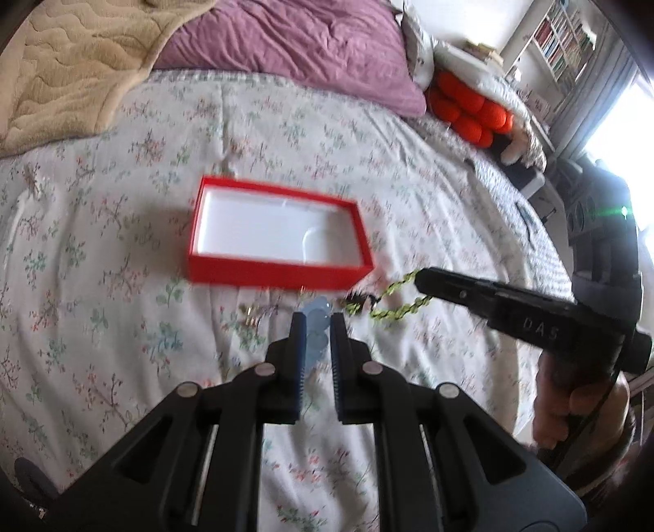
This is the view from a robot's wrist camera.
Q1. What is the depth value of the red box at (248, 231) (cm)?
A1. 24.0 cm

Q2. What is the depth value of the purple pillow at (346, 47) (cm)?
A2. 50.4 cm

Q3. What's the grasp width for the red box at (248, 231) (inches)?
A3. 4.2 in

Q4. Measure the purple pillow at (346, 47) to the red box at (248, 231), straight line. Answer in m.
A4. 0.624 m

